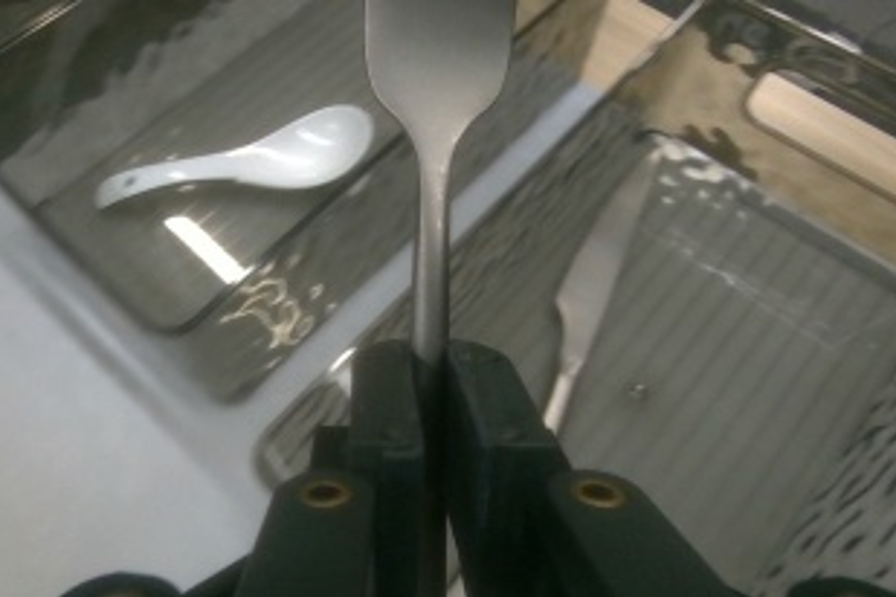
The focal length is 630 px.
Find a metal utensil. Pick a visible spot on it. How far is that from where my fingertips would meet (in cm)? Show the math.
Where the fingertips would meet: pixel (419, 384), depth ≈ 11.2 cm
Metal utensil: pixel (587, 288), depth ≈ 28.2 cm
Forward = object depth - fingertip depth = 28.2 - 11.2 = 17.0 cm
Right of the fingertips ≈ 8.8 cm
Down from the fingertips ≈ -3.3 cm
Distance = sqrt(forward^2 + right^2 + down^2) = sqrt(17.0^2 + 8.8^2 + (-3.3)^2) = 19.4 cm
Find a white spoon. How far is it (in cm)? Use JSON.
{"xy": [305, 155], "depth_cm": 29.4}
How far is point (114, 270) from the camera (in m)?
0.29
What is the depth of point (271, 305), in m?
0.23
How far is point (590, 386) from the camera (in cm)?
26.3
